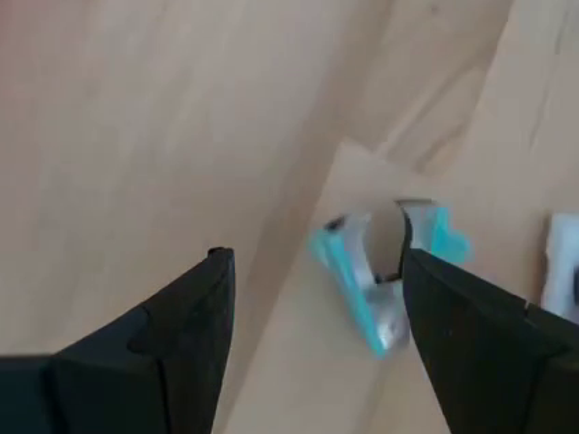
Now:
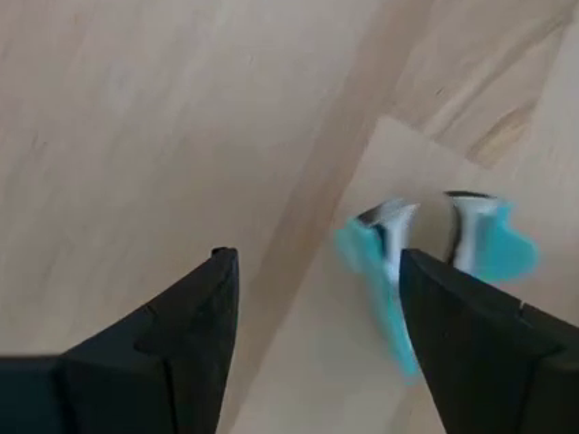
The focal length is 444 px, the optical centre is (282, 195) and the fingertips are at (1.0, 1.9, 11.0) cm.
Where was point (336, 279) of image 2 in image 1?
[313, 281]
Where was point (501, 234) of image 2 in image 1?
[443, 234]
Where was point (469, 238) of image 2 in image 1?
[417, 239]
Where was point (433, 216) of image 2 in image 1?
[388, 222]
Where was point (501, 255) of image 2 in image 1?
[445, 251]
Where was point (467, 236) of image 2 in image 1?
[416, 238]
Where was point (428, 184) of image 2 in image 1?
[384, 194]
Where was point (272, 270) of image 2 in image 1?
[259, 275]
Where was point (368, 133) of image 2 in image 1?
[331, 155]
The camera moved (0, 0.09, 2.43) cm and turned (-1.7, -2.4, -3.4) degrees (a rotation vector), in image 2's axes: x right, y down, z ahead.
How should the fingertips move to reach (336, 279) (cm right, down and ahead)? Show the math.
In image 1: (313, 281)
Lens distortion: small
Corrected for the turn = (313, 281) rotated by (1.7, 2.4, 3.4) degrees = (327, 270)
Shift in x = 327 - 336 = -9 px, too small to triangulate
Depth by eye ~ 11.8 cm
Right of the camera = (x - centre x) * depth / focal length = (336 - 282) * 11.8 / 444 = 1.4 cm
Down from the camera = (y - centre y) * depth / focal length = (279 - 195) * 11.8 / 444 = 2.2 cm
From the fingertips = (right, down, depth) - fingertips = (1.4, 2.2, 11.8) - (1.0, 1.9, 11.0) = (0.4, 0.3, 0.8) cm
Would the fingertips close on that exact spot? maybe
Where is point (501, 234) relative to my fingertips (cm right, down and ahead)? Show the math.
In image 1: (443, 234)
Lens distortion: small
Corrected for the turn = (443, 234) rotated by (1.7, 2.4, 3.4) degrees = (462, 231)
Shift in x = 462 - 501 = -39 px
Pixels from centre = 462 - 282 = 180 px
Depth = (focal length * move right - pixels from centre * move ahead) / shift = (444 * 0 - 180 * 2.43) / (-39) = (0 - 437.4) / (-39) = -437.4 / (-39) = 11.2 cm
Right of the camera = (x - centre x) * depth / focal length = (501 - 282) * 11.2 / 444 = 5.5 cm
Down from the camera = (y - centre y) * depth / focal length = (234 - 195) * 11.2 / 444 = 1.0 cm
From the fingertips = (right, down, depth) - fingertips = (5.5, 1.0, 11.2) - (1.0, 1.9, 11.0) = (4.5, -0.9, 0.2) cm
Would the fingertips close on that exact spot? maybe
